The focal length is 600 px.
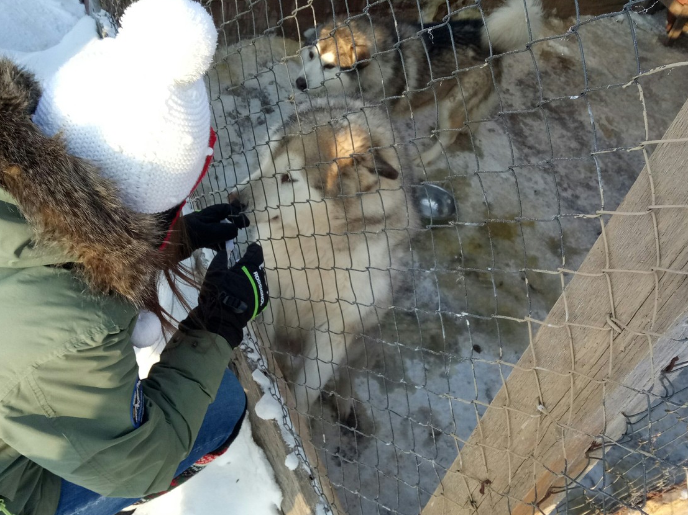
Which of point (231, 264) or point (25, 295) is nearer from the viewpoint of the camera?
point (25, 295)

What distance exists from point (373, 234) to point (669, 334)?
76.8 inches

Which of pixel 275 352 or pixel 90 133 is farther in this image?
pixel 275 352

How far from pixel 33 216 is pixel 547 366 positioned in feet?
3.24

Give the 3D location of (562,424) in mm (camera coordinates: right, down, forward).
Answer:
(431, 330, 1150)

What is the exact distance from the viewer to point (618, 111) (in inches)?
178

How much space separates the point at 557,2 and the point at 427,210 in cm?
254

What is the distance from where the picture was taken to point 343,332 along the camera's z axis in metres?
2.62

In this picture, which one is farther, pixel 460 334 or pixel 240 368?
pixel 460 334

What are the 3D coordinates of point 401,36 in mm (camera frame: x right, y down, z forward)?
(420, -1611, 4385)

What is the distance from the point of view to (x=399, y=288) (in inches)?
133

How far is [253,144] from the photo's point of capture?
344 centimetres

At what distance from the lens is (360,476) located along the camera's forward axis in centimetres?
250

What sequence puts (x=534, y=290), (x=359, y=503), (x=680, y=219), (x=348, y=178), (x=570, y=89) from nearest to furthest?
1. (x=680, y=219)
2. (x=359, y=503)
3. (x=348, y=178)
4. (x=534, y=290)
5. (x=570, y=89)

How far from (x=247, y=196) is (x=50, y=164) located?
1686mm

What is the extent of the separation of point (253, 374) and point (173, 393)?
81 centimetres

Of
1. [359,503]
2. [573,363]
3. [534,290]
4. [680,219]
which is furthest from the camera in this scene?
[534,290]

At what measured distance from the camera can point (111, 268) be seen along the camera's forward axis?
1177mm

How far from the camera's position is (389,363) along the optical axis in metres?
3.04

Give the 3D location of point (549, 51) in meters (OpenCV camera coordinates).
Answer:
(1.68, -1.69, 4.87)

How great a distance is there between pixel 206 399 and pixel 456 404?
64.5 inches

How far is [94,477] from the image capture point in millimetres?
1304

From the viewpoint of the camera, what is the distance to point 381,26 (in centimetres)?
440
